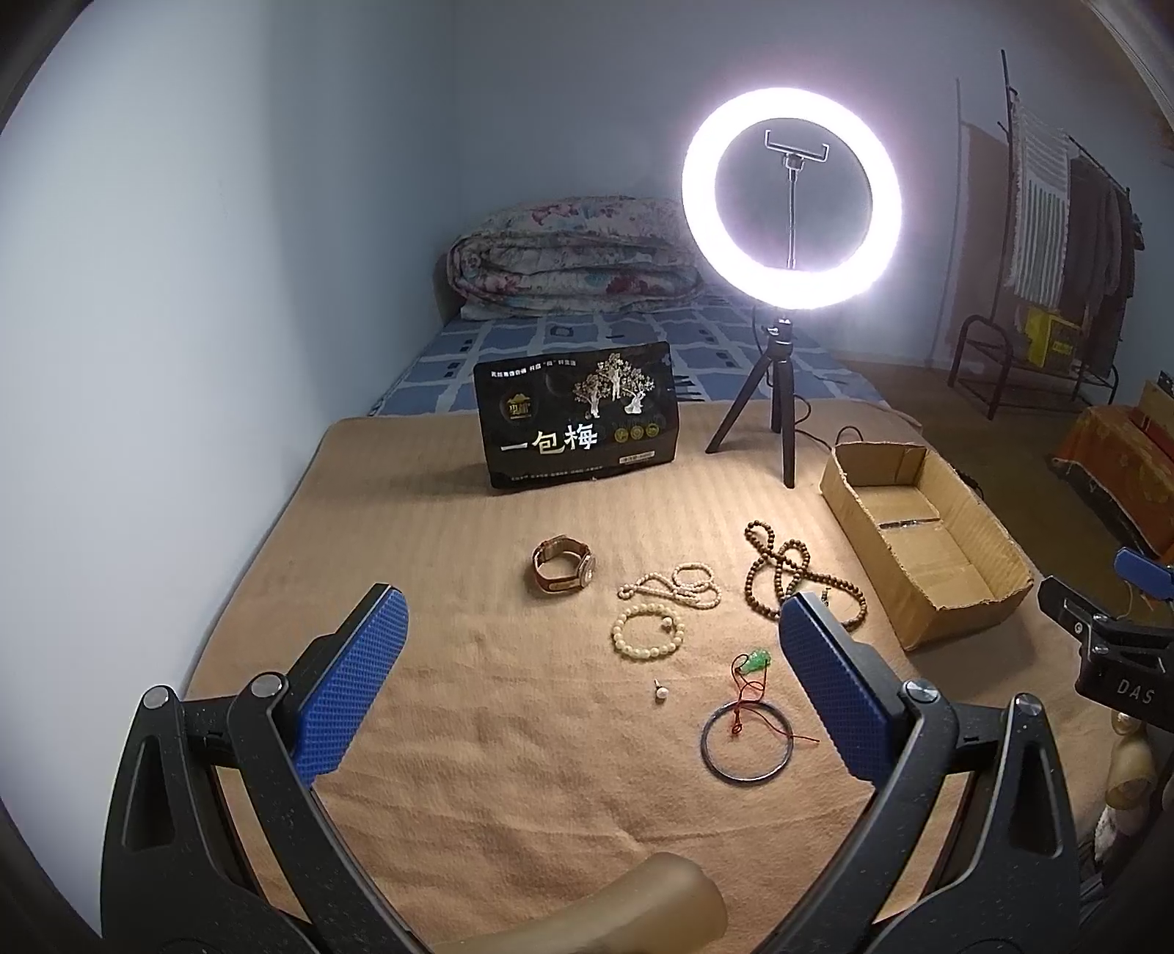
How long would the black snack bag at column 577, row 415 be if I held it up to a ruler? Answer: 23.2 centimetres
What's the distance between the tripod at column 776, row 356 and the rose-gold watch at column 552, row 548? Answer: 34.5 centimetres
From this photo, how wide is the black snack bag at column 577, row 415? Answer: 14.8 centimetres
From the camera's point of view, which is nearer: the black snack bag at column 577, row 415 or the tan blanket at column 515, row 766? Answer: the tan blanket
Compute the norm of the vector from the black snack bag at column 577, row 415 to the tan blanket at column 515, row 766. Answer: 37.2 centimetres
